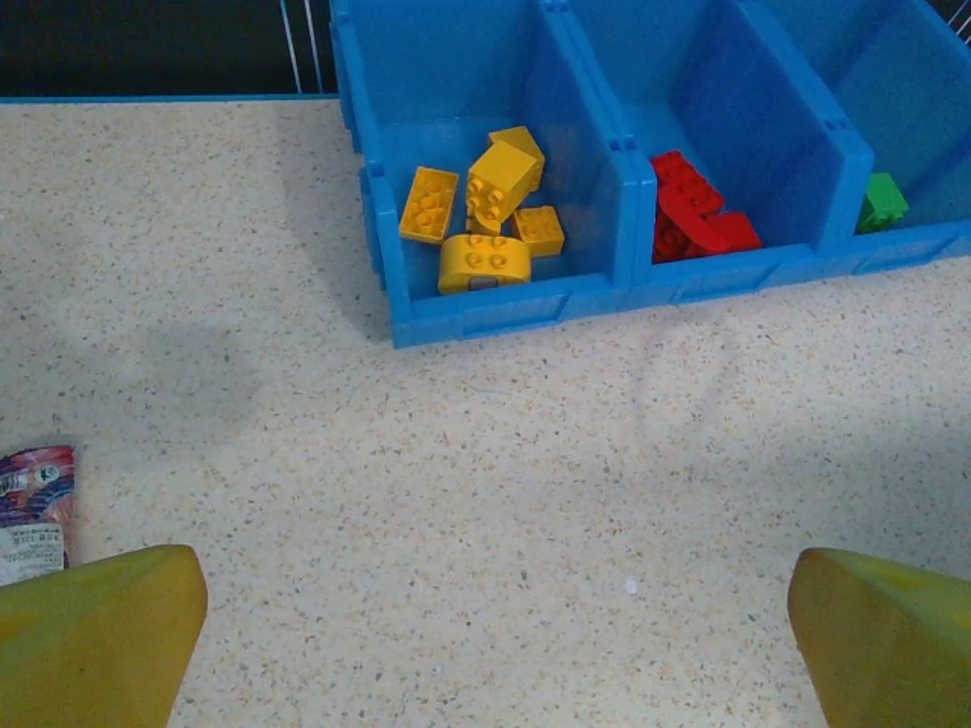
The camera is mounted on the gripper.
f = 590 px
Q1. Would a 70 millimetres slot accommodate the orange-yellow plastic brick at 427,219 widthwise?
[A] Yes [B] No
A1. A

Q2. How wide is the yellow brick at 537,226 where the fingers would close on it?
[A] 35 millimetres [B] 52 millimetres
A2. A

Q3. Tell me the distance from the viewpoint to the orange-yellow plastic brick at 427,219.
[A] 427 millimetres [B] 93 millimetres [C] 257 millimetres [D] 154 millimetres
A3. A

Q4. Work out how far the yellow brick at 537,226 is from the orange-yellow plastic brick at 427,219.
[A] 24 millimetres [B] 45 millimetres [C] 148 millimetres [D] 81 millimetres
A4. D

